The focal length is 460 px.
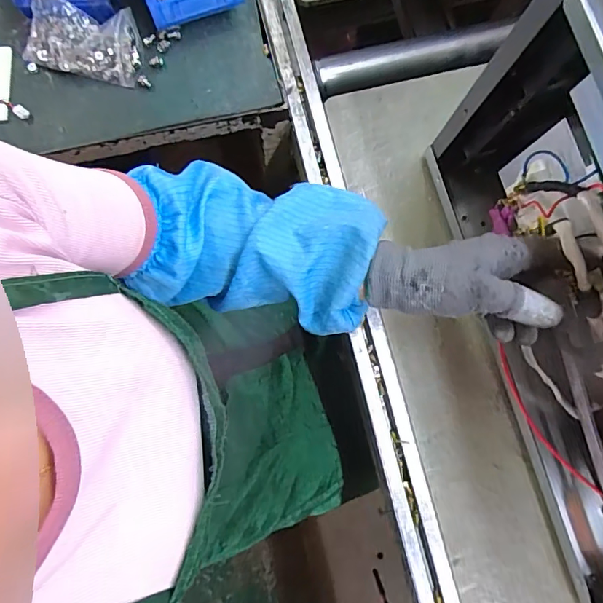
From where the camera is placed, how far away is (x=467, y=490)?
1.650ft

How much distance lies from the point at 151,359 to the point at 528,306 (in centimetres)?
25.3

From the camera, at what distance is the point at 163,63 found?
20.09 inches

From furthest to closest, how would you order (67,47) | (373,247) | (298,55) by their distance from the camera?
(298,55)
(67,47)
(373,247)

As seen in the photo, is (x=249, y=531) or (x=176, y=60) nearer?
(x=176, y=60)

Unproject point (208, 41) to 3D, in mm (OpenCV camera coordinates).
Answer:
(-110, -308, 517)

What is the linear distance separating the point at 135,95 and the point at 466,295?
42.6 cm

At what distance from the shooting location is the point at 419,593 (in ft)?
1.637

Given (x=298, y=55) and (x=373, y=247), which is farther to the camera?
(x=298, y=55)

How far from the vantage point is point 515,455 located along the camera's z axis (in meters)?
0.506

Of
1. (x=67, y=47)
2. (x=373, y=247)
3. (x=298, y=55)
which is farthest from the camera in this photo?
(x=298, y=55)

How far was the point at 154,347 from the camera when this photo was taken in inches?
11.72

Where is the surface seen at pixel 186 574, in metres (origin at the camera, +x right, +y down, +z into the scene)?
(-0.069, 0.162, 0.295)

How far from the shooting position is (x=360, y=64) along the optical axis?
0.565 meters

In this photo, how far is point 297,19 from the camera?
56.8 cm

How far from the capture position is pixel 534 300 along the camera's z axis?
1.051ft

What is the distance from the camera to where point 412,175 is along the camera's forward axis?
0.534 metres

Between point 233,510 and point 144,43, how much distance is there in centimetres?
53.7

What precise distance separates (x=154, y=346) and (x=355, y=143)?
0.357 metres

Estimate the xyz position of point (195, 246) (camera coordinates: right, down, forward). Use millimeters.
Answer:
(-82, -44, 354)

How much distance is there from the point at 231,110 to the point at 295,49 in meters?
0.126

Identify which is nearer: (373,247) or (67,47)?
(373,247)

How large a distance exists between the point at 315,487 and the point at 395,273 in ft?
1.206
